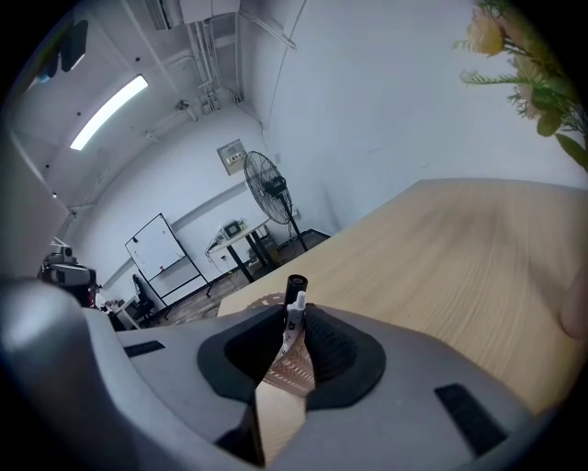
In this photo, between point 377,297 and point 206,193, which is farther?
point 206,193

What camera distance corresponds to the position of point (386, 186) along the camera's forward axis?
2.587 feet

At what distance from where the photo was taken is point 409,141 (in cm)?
49.8

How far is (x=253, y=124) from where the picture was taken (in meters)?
2.131

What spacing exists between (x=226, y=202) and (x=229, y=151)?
93.9cm

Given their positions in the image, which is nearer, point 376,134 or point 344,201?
point 376,134

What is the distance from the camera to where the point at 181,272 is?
7.344 ft

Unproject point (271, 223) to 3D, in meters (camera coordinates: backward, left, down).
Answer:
(-2.623, 0.446, -0.221)

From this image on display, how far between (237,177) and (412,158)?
246.9cm

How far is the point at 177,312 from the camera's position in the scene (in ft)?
6.602

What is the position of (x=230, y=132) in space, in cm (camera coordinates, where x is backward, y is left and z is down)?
(-205.7, 117.7, -186.7)

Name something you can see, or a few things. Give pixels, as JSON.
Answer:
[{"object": "pen", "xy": [296, 304]}, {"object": "holder", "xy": [286, 370]}]

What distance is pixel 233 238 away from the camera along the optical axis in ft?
5.116

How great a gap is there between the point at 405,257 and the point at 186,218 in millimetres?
2932

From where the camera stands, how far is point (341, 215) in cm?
149.6

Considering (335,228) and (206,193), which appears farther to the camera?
(206,193)

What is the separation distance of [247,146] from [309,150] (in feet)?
4.844

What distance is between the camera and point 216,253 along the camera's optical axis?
2471mm
